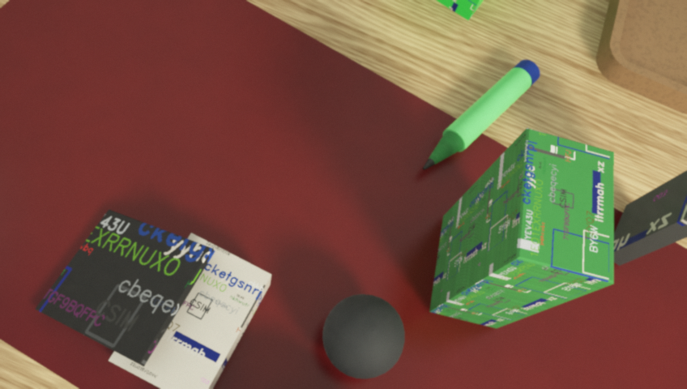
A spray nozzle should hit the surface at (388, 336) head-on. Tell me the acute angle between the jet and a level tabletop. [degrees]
Approx. 65°
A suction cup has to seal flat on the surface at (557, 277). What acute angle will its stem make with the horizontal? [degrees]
Approx. 0°
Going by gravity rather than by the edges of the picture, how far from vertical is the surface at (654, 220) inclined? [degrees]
Approx. 0°
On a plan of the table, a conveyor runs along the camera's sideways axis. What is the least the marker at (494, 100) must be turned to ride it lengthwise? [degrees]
Approx. 45°
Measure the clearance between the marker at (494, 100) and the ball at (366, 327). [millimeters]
Approx. 86 millimetres
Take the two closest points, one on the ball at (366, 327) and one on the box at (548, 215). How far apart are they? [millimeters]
Approx. 24 millimetres
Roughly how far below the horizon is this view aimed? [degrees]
Approx. 66°
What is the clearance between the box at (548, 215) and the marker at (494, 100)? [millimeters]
Approx. 28 millimetres
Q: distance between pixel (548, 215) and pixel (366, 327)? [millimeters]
Approx. 94 millimetres
